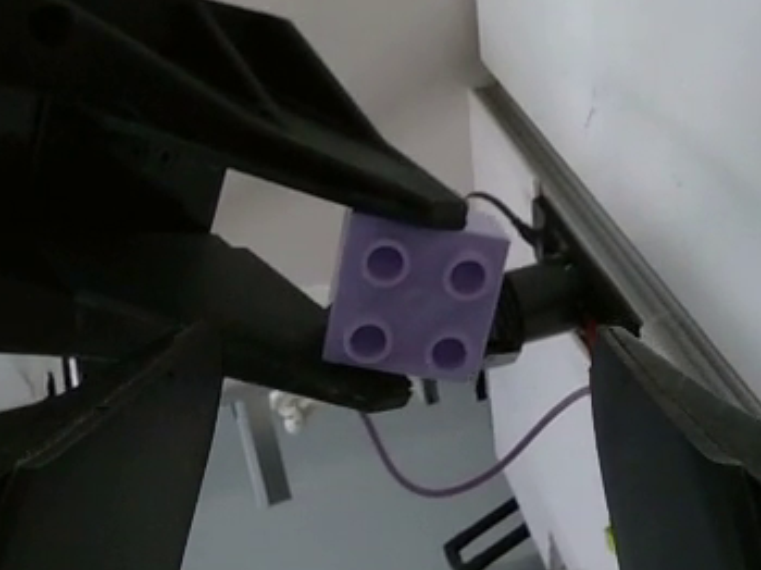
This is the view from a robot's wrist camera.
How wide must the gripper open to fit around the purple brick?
3.1 cm.

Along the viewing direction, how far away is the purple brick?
16.4 cm.

